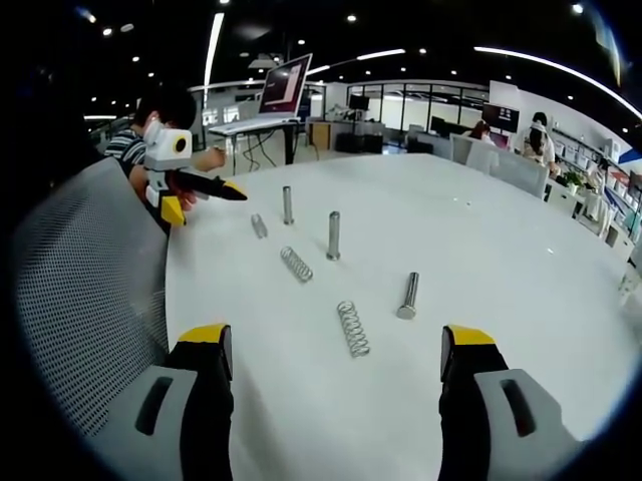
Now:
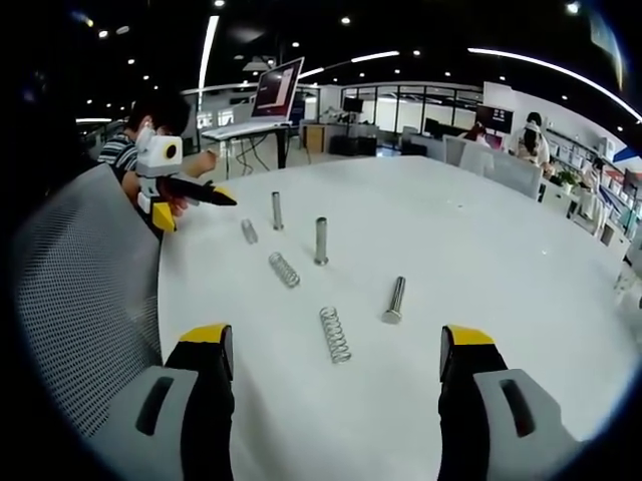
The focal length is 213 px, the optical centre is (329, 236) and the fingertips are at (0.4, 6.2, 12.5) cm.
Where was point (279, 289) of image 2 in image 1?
[291, 283]
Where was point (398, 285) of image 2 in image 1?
[411, 281]
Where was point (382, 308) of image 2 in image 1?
[397, 303]
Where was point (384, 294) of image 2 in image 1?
[398, 289]
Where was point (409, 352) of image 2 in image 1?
[424, 347]
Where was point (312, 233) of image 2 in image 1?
[325, 228]
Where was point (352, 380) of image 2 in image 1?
[363, 377]
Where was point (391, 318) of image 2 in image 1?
[406, 313]
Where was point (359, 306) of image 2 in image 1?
[374, 301]
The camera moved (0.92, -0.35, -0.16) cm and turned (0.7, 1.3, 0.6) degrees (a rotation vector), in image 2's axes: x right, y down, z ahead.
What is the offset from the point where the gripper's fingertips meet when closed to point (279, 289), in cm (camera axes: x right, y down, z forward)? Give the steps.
Match in image 1: (291, 283)
Lens distortion: small
With the camera's turn undone = (291, 283) rotated by (-0.7, -1.3, -0.6) degrees = (286, 286)
Disparity in x = 286 − 279 = 7 px, too small to triangulate
Estimated depth ≈ 21.8 cm
Right of the camera ≈ -5.3 cm
Down from the camera ≈ 5.6 cm
From the fingertips = (right, down, depth) − fingertips = (-5.3, 5.6, 21.8) − (0.4, 6.2, 12.5) = (-5.7, -0.6, 9.3) cm
Is that point where the fingertips would close? no
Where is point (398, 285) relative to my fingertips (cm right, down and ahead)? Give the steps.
Match in image 1: (411, 281)
Lens distortion: small
With the camera's turn undone = (411, 281) rotated by (-0.7, -1.3, -0.6) degrees = (406, 283)
Disparity in x = 406 − 398 = 8 px, too small to triangulate
Estimated depth ≈ 21.4 cm
Right of the camera ≈ 7.3 cm
Down from the camera ≈ 5.2 cm
From the fingertips = (right, down, depth) − fingertips = (7.3, 5.2, 21.4) − (0.4, 6.2, 12.5) = (6.9, -1.0, 8.9) cm
Is that point where the fingertips would close? no
